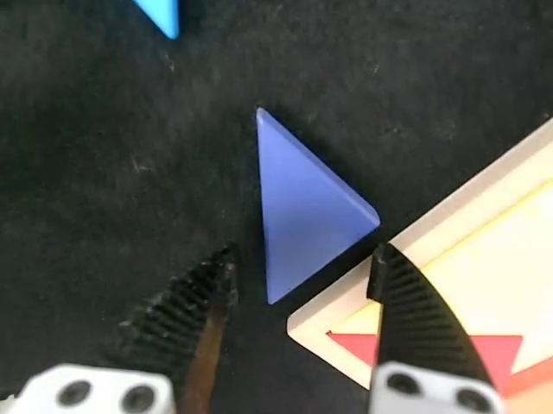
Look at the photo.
deeper object, the spot at pixel column 55, row 52 vs the spot at pixel column 98, row 231:
the spot at pixel column 98, row 231
range to the spot at pixel column 364, row 175:
4.6 inches
distance from camera to the purple-blue triangle at column 302, row 208:
4.5 inches
3D distance between the spot at pixel column 55, row 52 and the purple-blue triangle at column 302, row 208:
3.0 inches
straight-line distance the spot at pixel column 77, row 219 to the spot at pixel column 377, row 197:
3.7 inches
closer: the spot at pixel column 377, row 197 or the spot at pixel column 206, row 339:
the spot at pixel column 206, row 339
